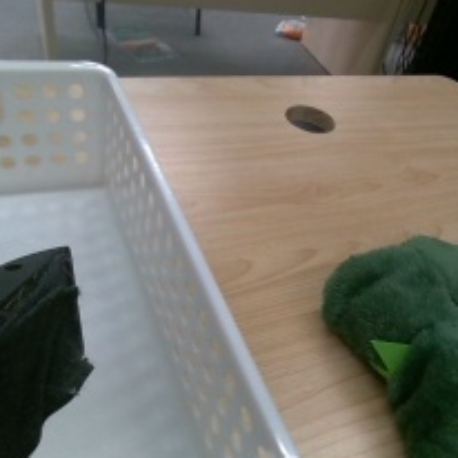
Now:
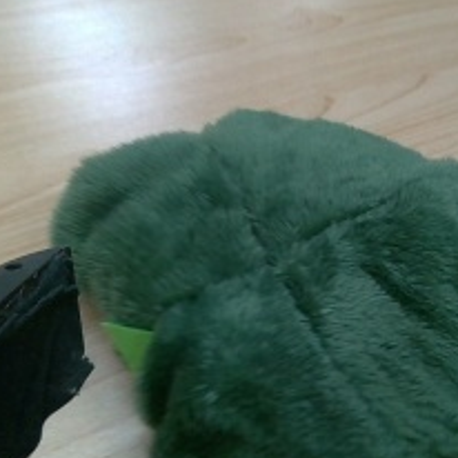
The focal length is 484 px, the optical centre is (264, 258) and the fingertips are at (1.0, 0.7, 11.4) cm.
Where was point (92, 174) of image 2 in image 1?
[359, 263]
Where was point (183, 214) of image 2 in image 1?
[416, 288]
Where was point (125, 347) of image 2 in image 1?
[387, 353]
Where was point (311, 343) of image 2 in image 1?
out of view
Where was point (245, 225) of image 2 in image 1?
[448, 296]
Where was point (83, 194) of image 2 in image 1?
[353, 273]
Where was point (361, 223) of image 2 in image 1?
out of view
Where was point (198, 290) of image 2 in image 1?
[433, 324]
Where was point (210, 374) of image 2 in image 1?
[450, 361]
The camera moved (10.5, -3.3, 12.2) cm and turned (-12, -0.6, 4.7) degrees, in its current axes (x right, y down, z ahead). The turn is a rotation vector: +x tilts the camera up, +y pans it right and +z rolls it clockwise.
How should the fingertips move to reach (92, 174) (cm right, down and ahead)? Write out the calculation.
Same point in image 1: (359, 263)
Lens distortion: small
Without the rotation = (359, 263) rotated by (12, 0.6, -4.7) degrees = (362, 152)
Disparity in x = 362 - 92 = 270 px
Pixels from centre = 362 - 264 = 98 px
Depth = (focal length * move right - pixels from centre * move ahead) / disparity = (484 * 10.5 - 98 * 12.2) / 270 = (5082 - 1195.6) / 270 = 3886.4 / 270 = 14.4 cm
Right of the camera = (x - centre x) * depth / focal length = (92 - 264) * 14.4 / 484 = -5.1 cm
Down from the camera = (y - centre y) * depth / focal length = (174 - 258) * 14.4 / 484 = -2.5 cm
Offset = (right, down, depth) - fingertips = (-5.1, -2.5, 14.4) - (1.0, 0.7, 11.4) = (-6.1, -3.2, 3.0) cm
Between the fingers? no
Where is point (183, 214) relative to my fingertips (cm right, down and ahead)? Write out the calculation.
Same point in image 1: (416, 288)
Lens distortion: small
Without the rotation = (416, 288) rotated by (12, 0.6, -4.7) degrees = (421, 173)
Disparity in x = 421 - 183 = 238 px
Pixels from centre = 421 - 264 = 157 px
Depth = (focal length * move right - pixels from centre * move ahead) / disparity = (484 * 10.5 - 157 * 12.2) / 238 = (5082 - 1915.4) / 238 = 3166.6 / 238 = 13.3 cm
Right of the camera = (x - centre x) * depth / focal length = (183 - 264) * 13.3 / 484 = -2.2 cm
Down from the camera = (y - centre y) * depth / focal length = (214 - 258) * 13.3 / 484 = -1.2 cm
Offset = (right, down, depth) - fingertips = (-2.2, -1.2, 13.3) - (1.0, 0.7, 11.4) = (-3.2, -1.9, 1.9) cm
Between the fingers? no
